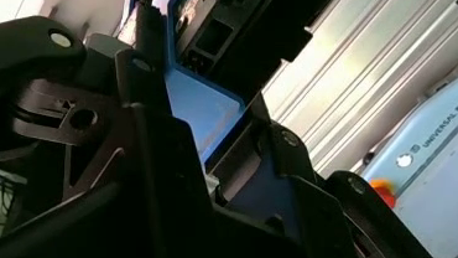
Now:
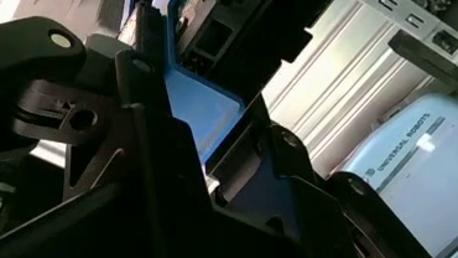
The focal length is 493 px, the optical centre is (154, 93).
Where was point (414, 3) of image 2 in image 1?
out of view
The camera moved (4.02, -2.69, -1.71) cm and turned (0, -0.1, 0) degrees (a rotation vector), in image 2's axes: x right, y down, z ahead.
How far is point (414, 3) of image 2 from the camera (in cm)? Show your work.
Match in image 1: out of view, so can't triangulate
Depth by eye ≈ 28.5 cm
